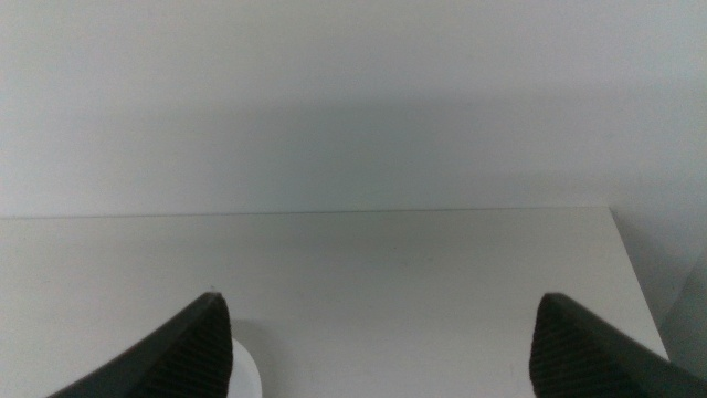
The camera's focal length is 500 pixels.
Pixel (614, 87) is 18 cm above the work surface.
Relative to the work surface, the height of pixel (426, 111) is 16 cm.
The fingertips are 37 cm off the work surface.
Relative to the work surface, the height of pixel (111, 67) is 24 cm.
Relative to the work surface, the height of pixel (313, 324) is 0 cm.
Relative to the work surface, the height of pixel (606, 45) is 23 cm.
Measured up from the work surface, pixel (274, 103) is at 18 cm.
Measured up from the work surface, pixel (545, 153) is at 9 cm.
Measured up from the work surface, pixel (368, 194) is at 3 cm.
